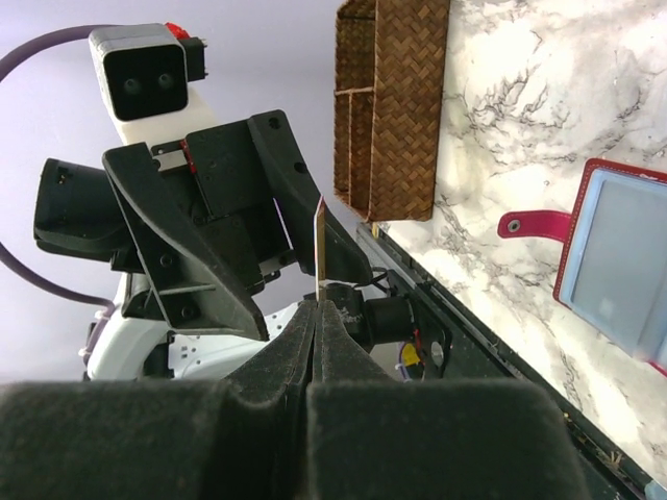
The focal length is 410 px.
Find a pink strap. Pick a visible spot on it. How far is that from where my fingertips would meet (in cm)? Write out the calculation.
Where the fingertips would meet: pixel (319, 306), depth ≈ 14.9 cm
Pink strap: pixel (549, 224), depth ≈ 29.4 cm
Forward = object depth − fingertip depth = 29.4 − 14.9 = 14.5 cm
Right of the fingertips ≈ 16.1 cm
Down from the fingertips ≈ -4.0 cm
Straight-line distance = √(forward² + right² + down²) = √(14.5² + 16.1² + (-4.0)²) = 22.0 cm
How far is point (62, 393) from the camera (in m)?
0.033
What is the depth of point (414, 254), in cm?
55.7
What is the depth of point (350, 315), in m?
0.518
